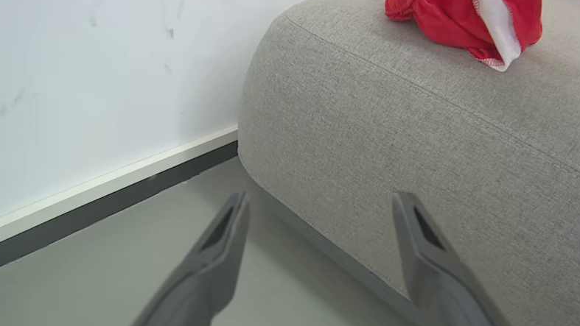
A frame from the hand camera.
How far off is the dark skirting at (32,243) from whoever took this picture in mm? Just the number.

471

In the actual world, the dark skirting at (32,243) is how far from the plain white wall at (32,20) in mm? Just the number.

280

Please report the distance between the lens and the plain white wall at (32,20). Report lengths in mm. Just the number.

359

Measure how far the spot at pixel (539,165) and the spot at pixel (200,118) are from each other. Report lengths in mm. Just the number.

471

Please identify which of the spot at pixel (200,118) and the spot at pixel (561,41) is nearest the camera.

spot at pixel (561,41)

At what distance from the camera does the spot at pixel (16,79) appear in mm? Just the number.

374

